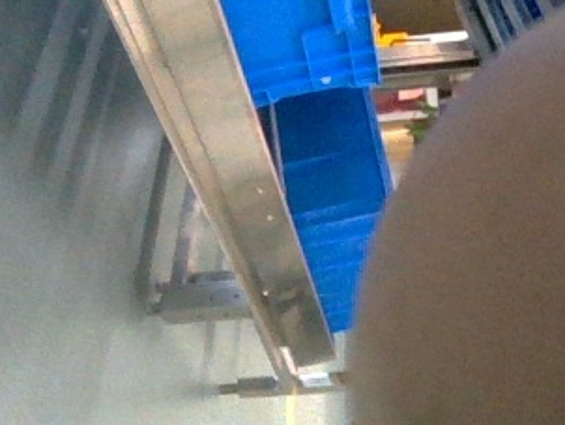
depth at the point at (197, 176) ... 0.903 m
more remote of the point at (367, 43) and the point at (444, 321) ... the point at (367, 43)
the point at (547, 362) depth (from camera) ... 0.063 m
